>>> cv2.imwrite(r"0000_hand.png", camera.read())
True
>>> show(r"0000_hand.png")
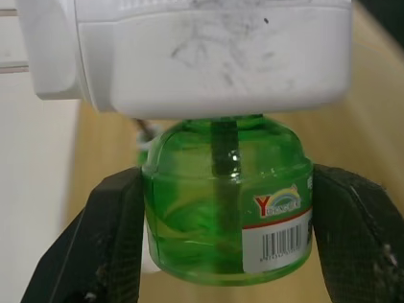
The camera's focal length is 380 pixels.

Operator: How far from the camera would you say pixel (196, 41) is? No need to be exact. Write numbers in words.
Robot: seven centimetres
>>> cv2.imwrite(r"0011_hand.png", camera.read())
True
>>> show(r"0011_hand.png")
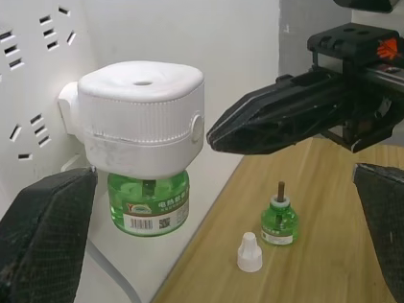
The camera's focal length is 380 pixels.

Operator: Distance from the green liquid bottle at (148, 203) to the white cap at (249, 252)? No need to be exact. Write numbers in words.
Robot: twenty-three centimetres
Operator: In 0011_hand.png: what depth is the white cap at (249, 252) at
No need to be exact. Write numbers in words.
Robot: thirty-nine centimetres
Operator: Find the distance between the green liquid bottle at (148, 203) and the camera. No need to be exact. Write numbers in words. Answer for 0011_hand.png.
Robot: eighteen centimetres
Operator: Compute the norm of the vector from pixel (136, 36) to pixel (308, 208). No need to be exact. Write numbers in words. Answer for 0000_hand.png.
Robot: six centimetres
